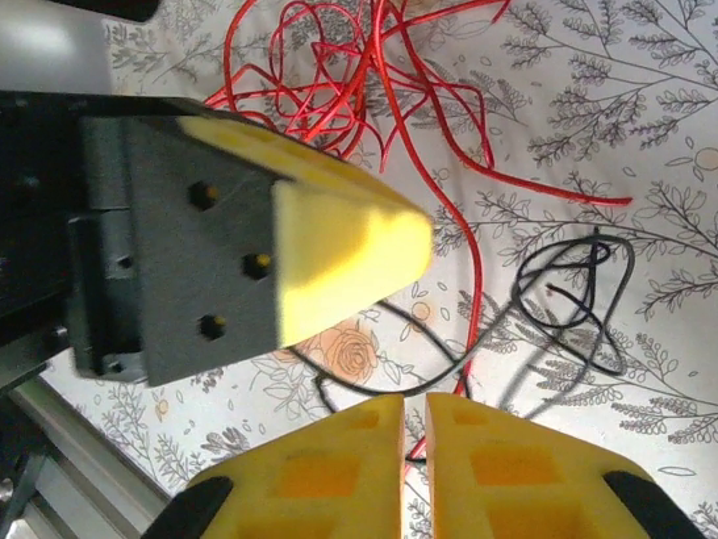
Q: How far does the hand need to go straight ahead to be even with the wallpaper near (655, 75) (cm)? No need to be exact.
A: Around 14 centimeters forward.
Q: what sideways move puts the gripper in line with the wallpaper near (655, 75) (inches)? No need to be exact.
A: Roughly 4 inches right.
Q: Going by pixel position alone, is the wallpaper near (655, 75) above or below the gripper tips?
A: The wallpaper near (655, 75) appears above the gripper tips in the picture.
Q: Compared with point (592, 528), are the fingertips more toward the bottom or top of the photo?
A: The fingertips are nearer the top of the photo than point (592, 528).
